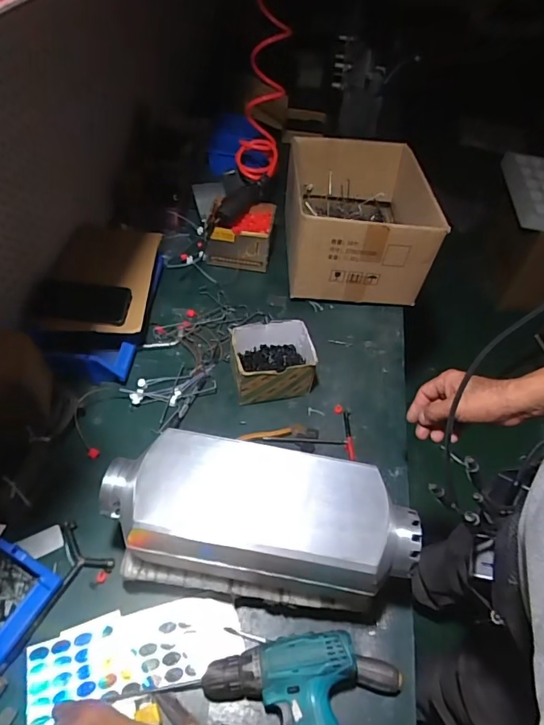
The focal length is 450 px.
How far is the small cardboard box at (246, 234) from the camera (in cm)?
106.5
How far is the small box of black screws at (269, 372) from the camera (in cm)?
82.9
